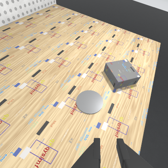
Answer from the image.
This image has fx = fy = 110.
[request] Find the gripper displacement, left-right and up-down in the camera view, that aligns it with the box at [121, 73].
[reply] right by 0.076 m and up by 0.070 m
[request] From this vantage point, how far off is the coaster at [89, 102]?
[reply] 0.363 m
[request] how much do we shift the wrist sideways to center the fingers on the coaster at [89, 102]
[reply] left by 0.039 m
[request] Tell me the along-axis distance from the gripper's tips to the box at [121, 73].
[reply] 0.323 m
